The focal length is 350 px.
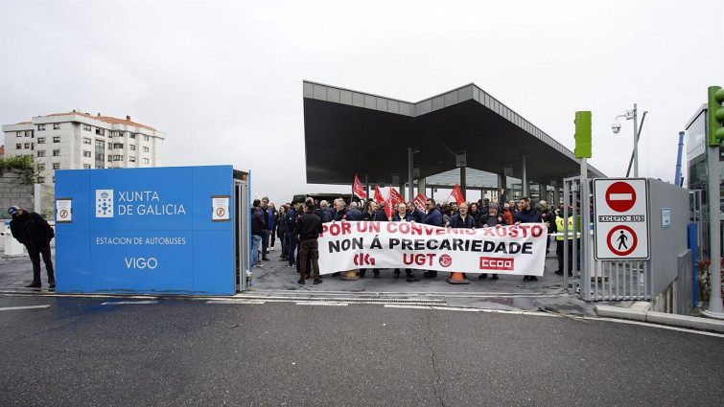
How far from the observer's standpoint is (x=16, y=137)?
69.9 m

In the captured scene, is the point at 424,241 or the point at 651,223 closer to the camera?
the point at 651,223

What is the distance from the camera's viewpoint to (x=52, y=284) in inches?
296

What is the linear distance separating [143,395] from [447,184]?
55.0 metres

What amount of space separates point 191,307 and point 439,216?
5.46 meters

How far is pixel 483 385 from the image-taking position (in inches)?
124

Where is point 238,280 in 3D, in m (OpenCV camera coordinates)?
(-2.47, 1.53, 7.00)

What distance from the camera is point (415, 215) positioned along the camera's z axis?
883cm

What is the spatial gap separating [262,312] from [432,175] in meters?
42.5

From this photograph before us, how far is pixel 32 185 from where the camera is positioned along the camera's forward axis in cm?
2323

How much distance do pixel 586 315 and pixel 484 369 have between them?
285 centimetres

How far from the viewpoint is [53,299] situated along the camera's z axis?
21.7ft

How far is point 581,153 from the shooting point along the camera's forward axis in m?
7.05

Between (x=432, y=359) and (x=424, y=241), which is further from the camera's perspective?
(x=424, y=241)

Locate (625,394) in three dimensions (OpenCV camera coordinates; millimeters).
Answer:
(2266, 1640, 3012)

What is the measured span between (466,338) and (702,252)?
9.94 metres

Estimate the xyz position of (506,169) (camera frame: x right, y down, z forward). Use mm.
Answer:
(14539, -3466, 35188)

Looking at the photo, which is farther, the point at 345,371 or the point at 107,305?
the point at 107,305

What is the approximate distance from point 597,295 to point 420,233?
342 cm

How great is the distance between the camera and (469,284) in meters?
7.46

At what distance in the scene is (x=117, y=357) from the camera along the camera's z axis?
12.5 ft

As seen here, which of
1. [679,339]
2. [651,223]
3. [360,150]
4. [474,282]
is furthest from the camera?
[360,150]

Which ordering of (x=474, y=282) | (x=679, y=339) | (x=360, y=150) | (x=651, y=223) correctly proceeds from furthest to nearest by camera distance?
(x=360, y=150), (x=474, y=282), (x=651, y=223), (x=679, y=339)
